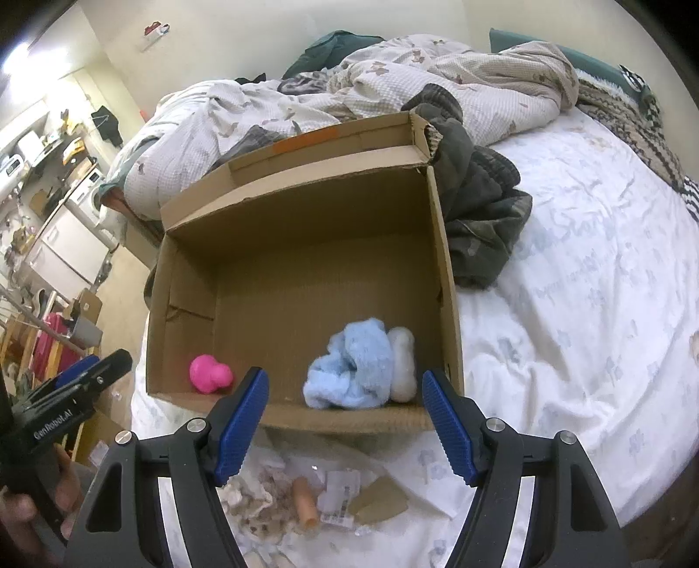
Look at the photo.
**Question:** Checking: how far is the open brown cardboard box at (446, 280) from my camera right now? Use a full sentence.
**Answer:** The depth of the open brown cardboard box at (446, 280) is 16.8cm.

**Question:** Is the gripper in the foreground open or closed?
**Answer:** The gripper is open, with its two jaws spread wide apart.

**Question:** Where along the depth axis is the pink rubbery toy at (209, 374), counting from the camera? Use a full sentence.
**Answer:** From the look of it, the pink rubbery toy at (209, 374) is 26.7cm from the camera.

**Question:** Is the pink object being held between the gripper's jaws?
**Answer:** No, it isn't.

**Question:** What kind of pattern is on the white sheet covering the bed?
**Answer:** It has a faint, scattered pale blue-grey print.

